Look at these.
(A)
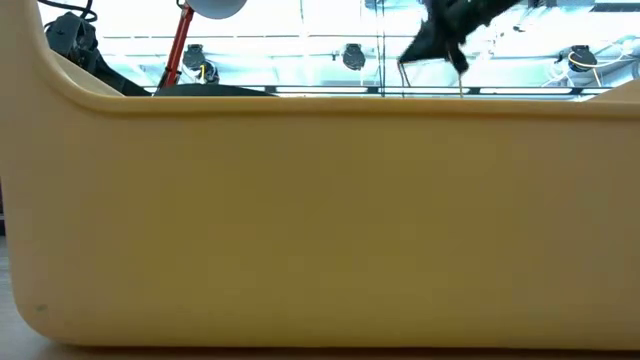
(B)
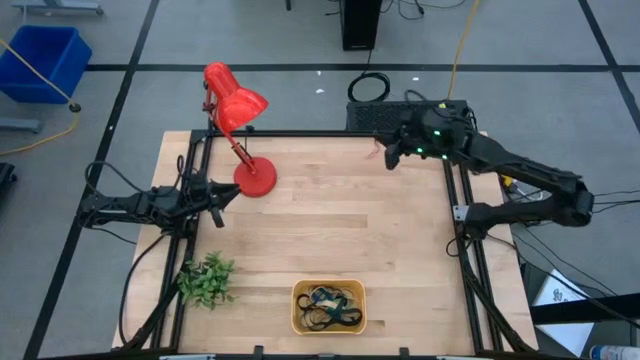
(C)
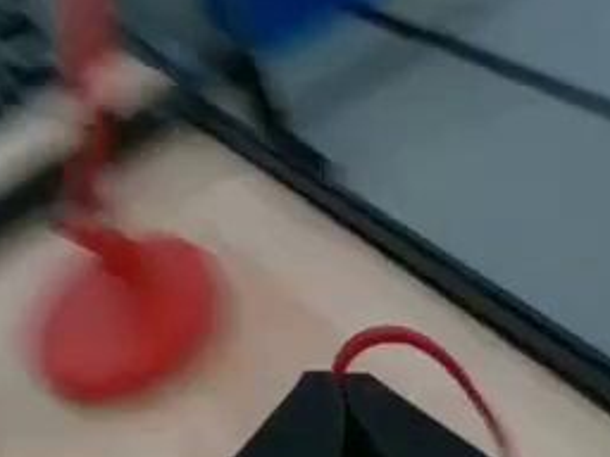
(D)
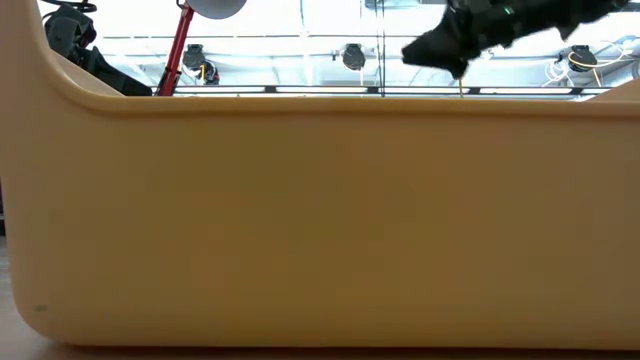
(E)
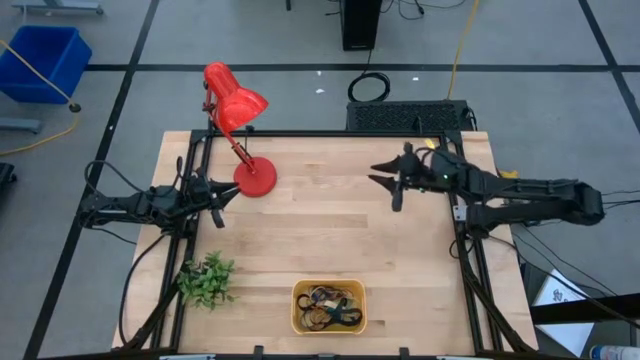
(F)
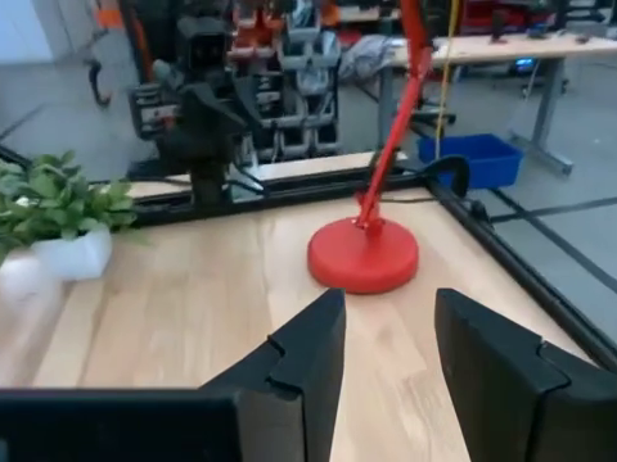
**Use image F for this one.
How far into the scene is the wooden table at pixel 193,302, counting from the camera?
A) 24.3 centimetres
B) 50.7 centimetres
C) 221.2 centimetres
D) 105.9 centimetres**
B) 50.7 centimetres

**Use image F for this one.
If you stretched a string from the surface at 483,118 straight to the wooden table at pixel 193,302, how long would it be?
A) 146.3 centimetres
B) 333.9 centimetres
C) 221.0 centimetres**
B) 333.9 centimetres

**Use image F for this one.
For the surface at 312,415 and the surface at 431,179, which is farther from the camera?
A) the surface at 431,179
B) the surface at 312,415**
A) the surface at 431,179

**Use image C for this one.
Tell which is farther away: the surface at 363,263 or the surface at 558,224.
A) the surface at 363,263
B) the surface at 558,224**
B) the surface at 558,224

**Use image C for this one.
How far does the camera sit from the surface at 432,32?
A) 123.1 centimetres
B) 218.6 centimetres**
B) 218.6 centimetres

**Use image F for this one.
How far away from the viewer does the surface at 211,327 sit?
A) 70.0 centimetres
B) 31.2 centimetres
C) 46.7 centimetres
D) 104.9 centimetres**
C) 46.7 centimetres

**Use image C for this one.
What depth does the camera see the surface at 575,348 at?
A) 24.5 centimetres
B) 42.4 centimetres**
B) 42.4 centimetres

